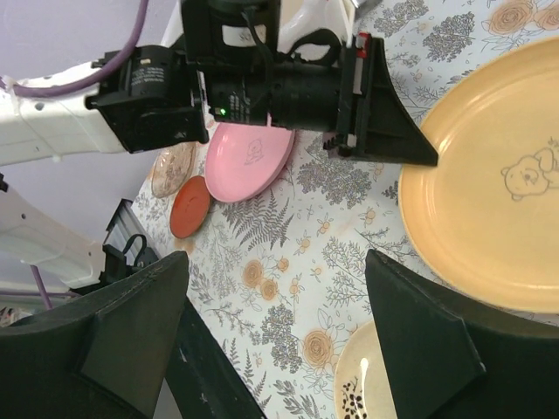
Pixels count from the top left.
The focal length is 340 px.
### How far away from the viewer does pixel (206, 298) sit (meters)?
0.54 m

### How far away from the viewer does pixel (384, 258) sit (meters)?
0.13 m

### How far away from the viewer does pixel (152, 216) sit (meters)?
0.74 m

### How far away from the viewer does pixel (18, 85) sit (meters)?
0.27 m

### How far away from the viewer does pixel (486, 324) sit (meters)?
0.07 m

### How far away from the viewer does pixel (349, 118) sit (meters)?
0.28 m

